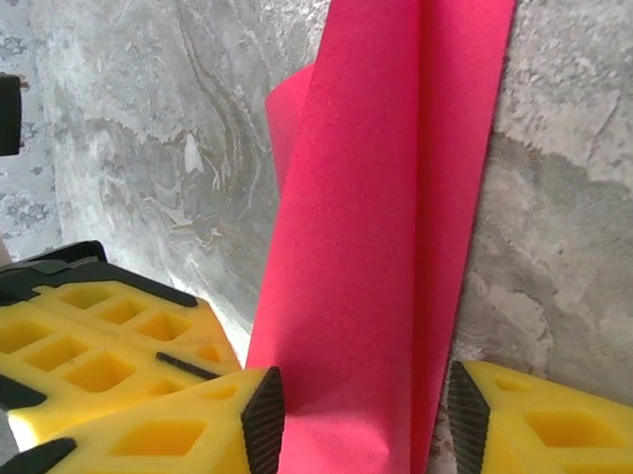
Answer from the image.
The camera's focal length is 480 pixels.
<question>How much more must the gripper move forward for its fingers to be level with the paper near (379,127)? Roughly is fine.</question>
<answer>approximately 2 cm</answer>
